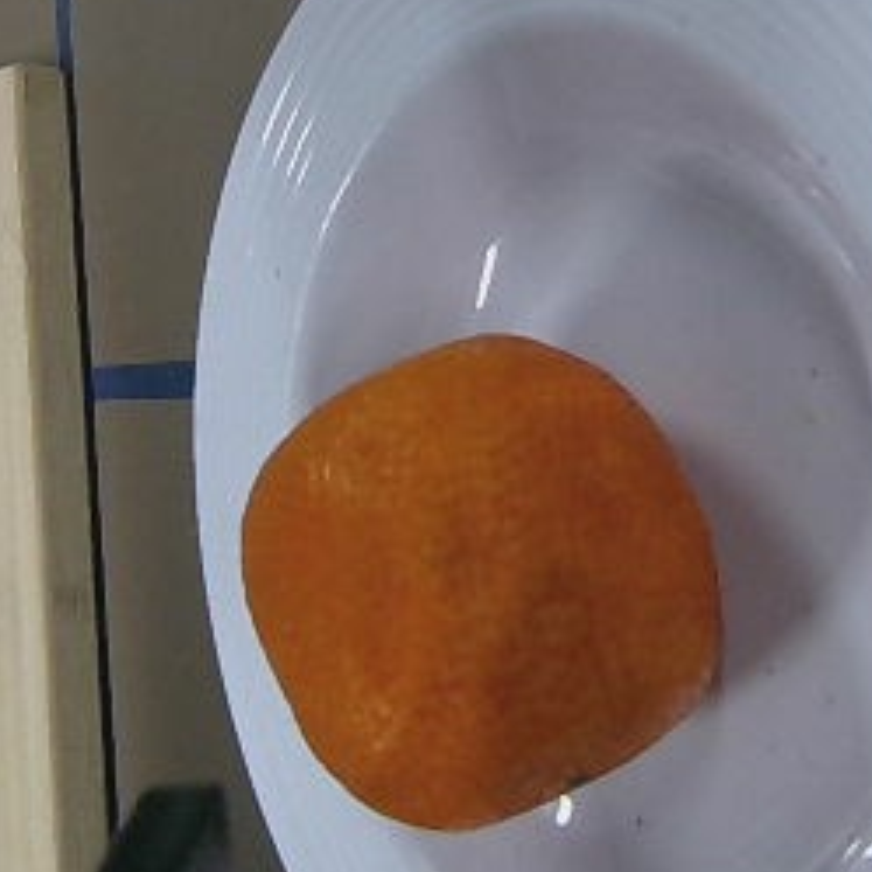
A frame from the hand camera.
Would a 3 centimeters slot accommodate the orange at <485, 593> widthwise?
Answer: No.
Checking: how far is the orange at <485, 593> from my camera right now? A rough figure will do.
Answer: 23 centimeters.
